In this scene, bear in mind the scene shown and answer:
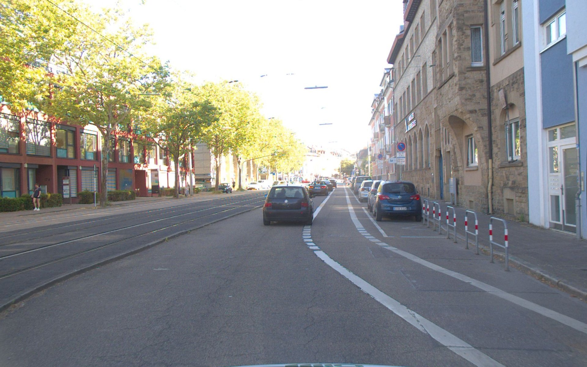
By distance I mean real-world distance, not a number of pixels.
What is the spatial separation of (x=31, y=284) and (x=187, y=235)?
6.66 meters

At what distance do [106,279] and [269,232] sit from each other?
22.7 ft

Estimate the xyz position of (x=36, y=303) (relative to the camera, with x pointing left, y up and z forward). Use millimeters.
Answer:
(3274, -1467, 6179)

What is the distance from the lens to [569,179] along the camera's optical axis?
505 inches

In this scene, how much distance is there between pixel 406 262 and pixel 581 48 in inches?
251

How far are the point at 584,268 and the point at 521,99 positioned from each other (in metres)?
9.31

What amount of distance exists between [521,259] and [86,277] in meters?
7.54

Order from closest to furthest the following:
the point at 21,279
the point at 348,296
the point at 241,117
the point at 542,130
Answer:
the point at 348,296 → the point at 21,279 → the point at 542,130 → the point at 241,117

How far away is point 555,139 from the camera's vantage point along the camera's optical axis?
13242 mm

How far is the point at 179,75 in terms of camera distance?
170ft

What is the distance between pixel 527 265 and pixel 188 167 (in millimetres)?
68776

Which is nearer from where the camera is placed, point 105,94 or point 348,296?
point 348,296

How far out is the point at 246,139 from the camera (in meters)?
70.0

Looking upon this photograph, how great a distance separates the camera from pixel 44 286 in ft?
23.1

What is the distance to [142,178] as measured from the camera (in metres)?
58.0

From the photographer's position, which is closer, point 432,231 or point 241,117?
point 432,231

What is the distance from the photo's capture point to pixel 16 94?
26.0 meters

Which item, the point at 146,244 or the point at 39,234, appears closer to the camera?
the point at 146,244

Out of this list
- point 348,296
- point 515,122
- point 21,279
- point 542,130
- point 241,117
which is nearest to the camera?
point 348,296

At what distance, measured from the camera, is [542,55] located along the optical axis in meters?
13.7

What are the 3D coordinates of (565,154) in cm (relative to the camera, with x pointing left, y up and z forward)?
(-691, 65, 1278)

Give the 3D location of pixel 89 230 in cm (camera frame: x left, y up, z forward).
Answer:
(651, -147, 1538)

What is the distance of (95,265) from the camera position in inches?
341
